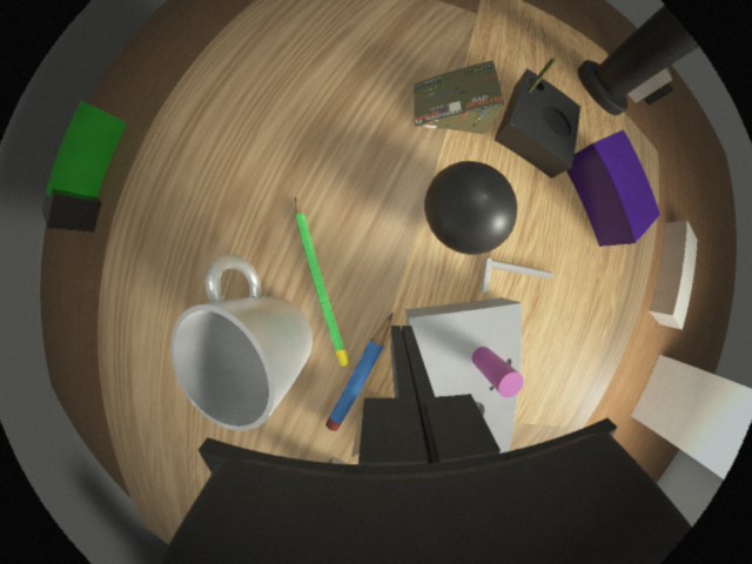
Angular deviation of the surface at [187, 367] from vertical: 1 deg
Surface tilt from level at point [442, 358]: 0 deg
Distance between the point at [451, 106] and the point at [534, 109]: 78 mm
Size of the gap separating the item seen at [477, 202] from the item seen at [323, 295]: 92 mm
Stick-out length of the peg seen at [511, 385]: 49 mm
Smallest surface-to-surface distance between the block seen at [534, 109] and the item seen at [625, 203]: 6 mm
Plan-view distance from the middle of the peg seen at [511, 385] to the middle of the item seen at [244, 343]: 168 mm
